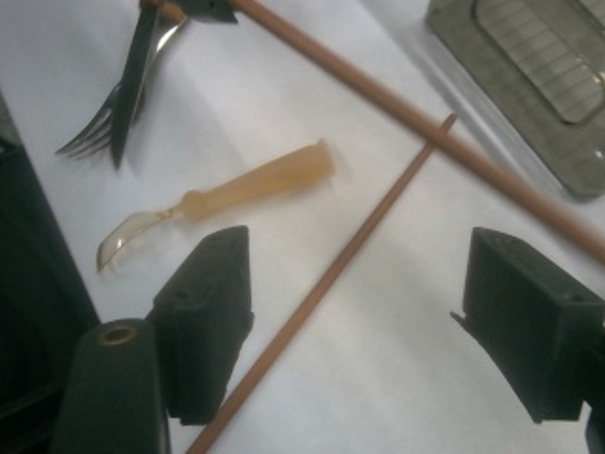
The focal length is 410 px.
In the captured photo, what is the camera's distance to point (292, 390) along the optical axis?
192 millimetres

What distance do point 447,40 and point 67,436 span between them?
0.263m

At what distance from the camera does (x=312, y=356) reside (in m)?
0.196

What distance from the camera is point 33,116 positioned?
23.9 cm

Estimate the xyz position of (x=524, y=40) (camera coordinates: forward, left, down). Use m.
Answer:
(0.193, -0.108, -0.090)

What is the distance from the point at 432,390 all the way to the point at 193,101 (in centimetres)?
20.1

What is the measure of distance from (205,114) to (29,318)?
152mm

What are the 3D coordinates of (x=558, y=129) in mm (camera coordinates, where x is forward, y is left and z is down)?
(200, -129, -49)

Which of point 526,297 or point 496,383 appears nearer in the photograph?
point 526,297

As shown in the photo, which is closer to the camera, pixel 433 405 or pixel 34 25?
pixel 433 405

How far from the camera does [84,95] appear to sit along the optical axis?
0.243 metres

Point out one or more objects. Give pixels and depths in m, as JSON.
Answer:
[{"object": "translucent amber spoon", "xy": [233, 193], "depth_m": 0.210}, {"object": "metal fork", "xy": [104, 122], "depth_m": 0.235}]

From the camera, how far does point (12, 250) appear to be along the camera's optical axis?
264 mm

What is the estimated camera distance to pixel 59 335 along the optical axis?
0.770ft

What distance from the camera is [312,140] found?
0.759 ft

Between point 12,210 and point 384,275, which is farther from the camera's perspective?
point 12,210

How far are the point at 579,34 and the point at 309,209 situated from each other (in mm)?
143

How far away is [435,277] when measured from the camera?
207 millimetres
